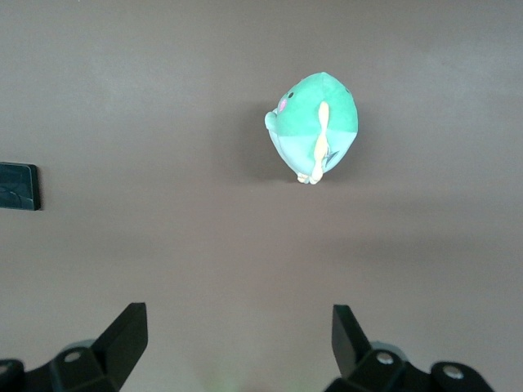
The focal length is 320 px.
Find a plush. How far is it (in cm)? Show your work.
Location: (311, 126)
Endpoints: (283, 95), (343, 155)
Apparent span = sqrt((343 - 283)**2 + (155 - 95)**2) = 85 px
Real span ~ 10.5 cm
Depth = focal length * real span / apparent span = 320 * 10.5 / 85 = 39.5 cm
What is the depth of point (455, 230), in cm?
57.3
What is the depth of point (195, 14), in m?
0.510
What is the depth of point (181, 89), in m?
0.536
